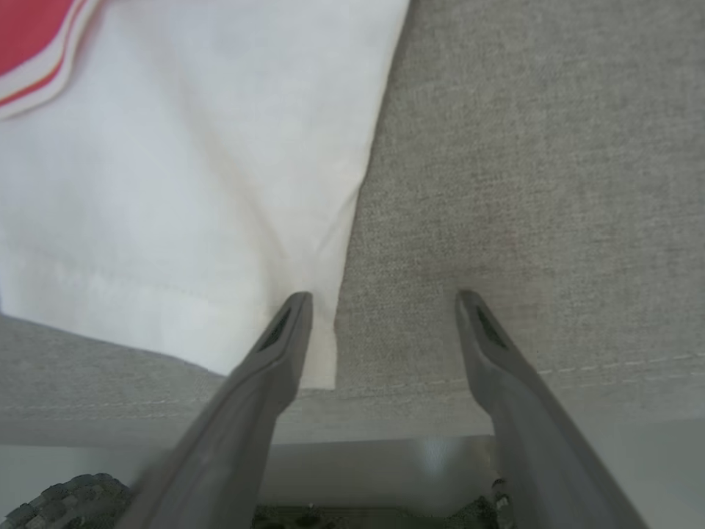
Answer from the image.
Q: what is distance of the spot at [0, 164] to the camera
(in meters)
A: Somewhere near 0.119 meters.
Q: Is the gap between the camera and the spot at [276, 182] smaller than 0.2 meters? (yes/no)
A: yes
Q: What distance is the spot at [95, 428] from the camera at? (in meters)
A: About 0.155 meters.
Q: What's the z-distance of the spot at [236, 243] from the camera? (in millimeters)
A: Maybe 104 millimeters.
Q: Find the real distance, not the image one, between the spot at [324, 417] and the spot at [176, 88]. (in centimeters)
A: My estimate is 10.9 centimeters.
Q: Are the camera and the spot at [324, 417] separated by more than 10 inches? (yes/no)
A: no
